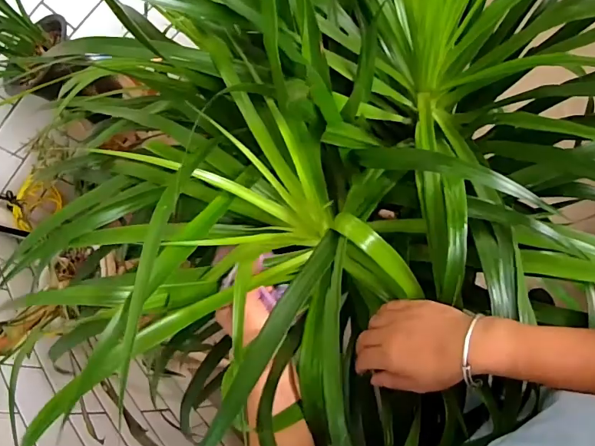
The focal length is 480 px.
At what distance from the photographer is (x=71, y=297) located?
433mm

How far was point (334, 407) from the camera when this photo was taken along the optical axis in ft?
1.116

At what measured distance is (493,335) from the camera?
366mm

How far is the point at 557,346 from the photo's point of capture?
0.343 m

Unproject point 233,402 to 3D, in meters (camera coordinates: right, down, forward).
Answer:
(-0.048, 0.138, 0.344)

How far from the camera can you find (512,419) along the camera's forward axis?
1.268 ft

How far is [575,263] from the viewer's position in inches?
16.81

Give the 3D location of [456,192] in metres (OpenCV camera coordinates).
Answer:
(0.149, -0.027, 0.428)

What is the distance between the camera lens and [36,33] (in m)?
0.861

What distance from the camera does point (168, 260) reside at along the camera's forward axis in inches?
14.76

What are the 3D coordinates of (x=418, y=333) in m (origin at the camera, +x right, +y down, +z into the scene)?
(0.108, 0.099, 0.407)

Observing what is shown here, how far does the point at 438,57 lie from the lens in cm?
48.4
